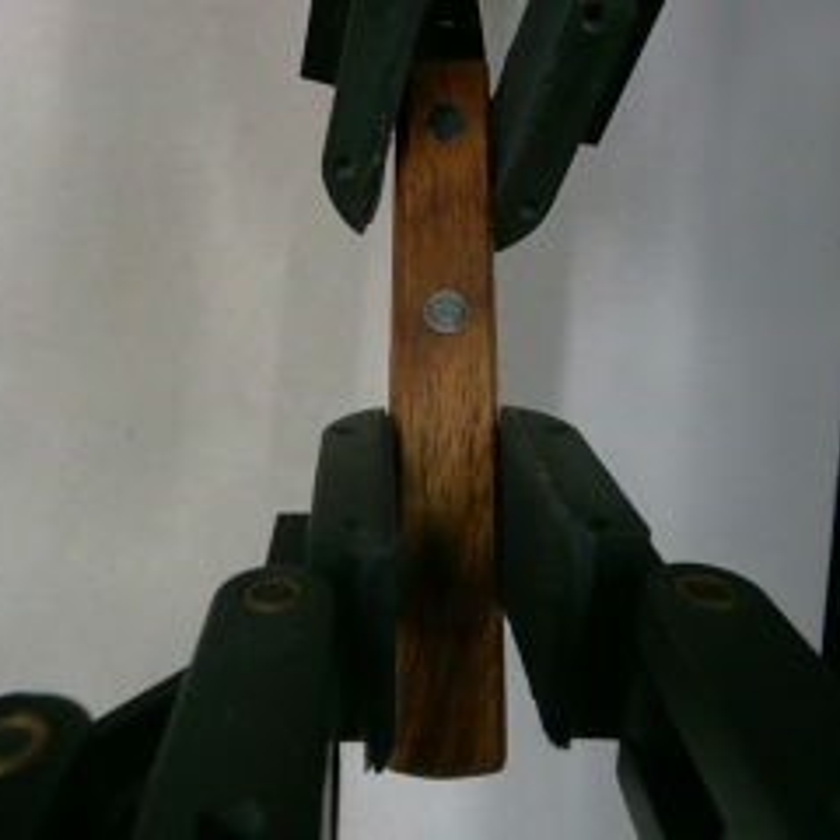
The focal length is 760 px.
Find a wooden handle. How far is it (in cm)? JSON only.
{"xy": [449, 656], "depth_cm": 8.4}
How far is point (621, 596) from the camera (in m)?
0.07
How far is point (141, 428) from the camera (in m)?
0.16
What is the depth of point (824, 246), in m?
0.15
